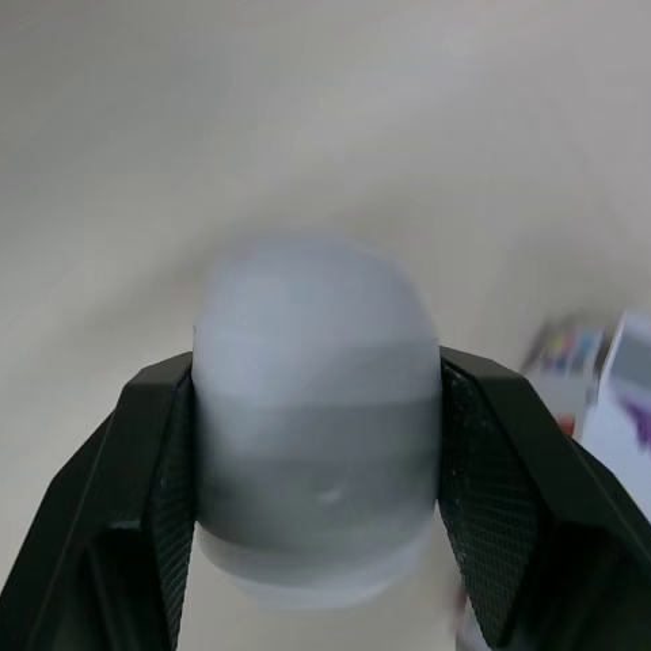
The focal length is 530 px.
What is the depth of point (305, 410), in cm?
7.6
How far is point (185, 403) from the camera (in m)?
0.08
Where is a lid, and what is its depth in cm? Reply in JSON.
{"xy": [315, 422], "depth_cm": 7.6}
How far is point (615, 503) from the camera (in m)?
0.06
